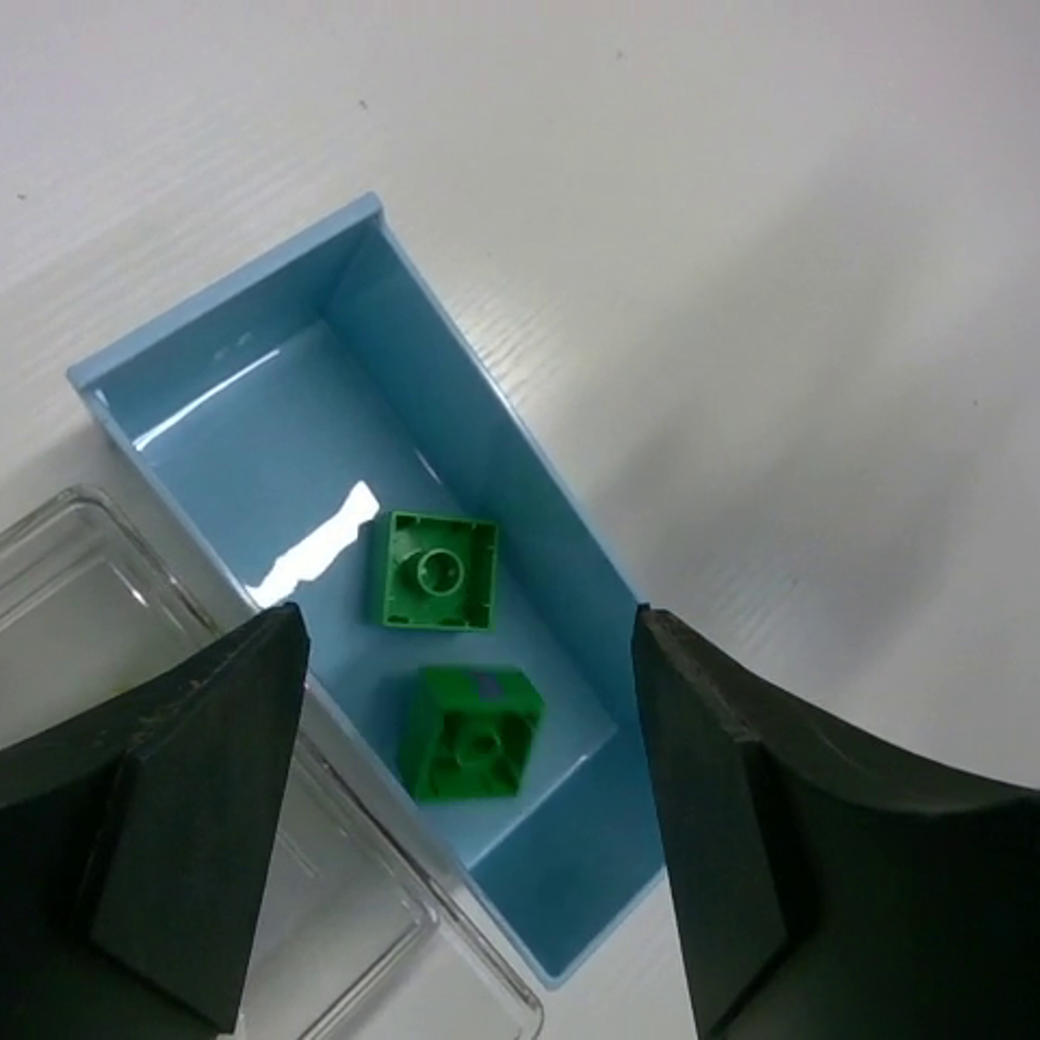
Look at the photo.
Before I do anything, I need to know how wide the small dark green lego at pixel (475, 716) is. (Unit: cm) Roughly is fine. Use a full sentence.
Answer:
The breadth of the small dark green lego at pixel (475, 716) is about 4 centimetres.
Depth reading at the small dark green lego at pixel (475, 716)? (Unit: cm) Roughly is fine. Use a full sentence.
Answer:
From where the picture was taken, the small dark green lego at pixel (475, 716) is about 23 centimetres away.
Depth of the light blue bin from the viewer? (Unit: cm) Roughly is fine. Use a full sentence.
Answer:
The distance from the camera to the light blue bin comes out to 25 centimetres.
